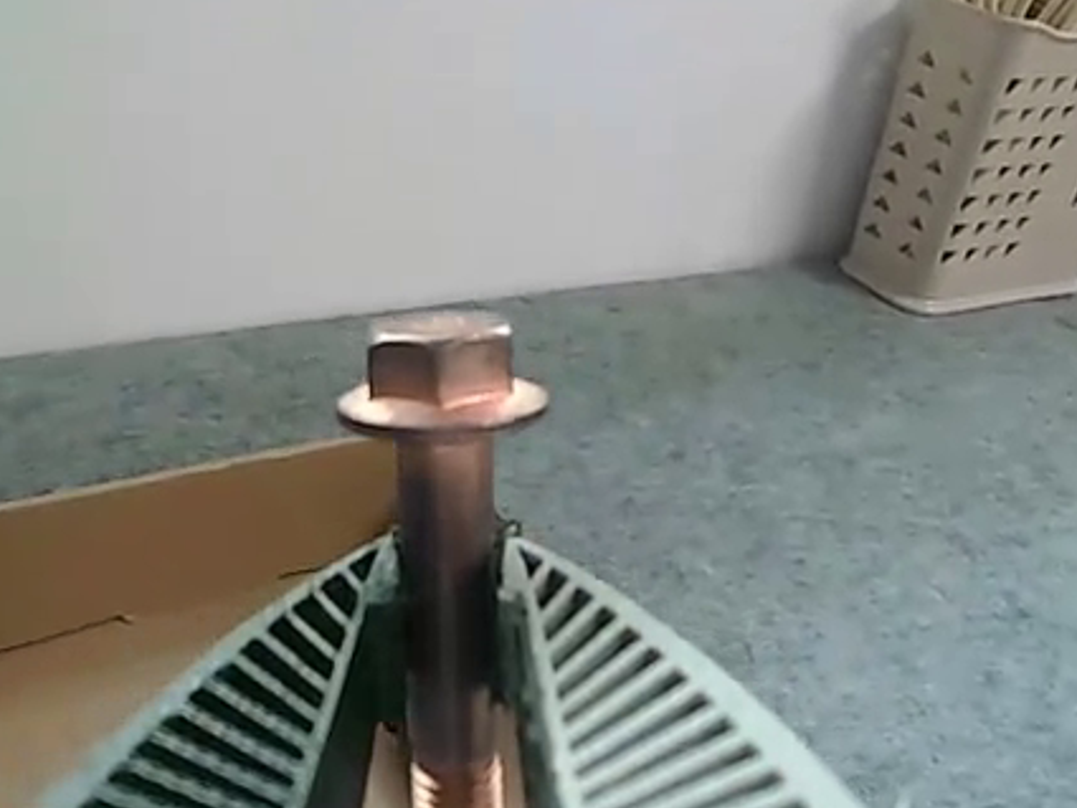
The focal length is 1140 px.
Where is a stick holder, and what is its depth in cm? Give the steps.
Pixel: (1007, 122)
Endpoints: (971, 307), (1051, 30)
Size in the image = sqrt((1051 - 971)^2 + (307 - 30)^2) = 288 px
Actual size ≈ 15.3 cm
Distance from the camera = focal length * actual size / size in the image = 1140 * 15.3 / 288 = 60.6 cm
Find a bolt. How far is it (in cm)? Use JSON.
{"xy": [444, 401], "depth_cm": 11.3}
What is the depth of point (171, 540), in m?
0.347
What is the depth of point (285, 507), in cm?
36.2
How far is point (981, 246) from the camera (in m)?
0.621
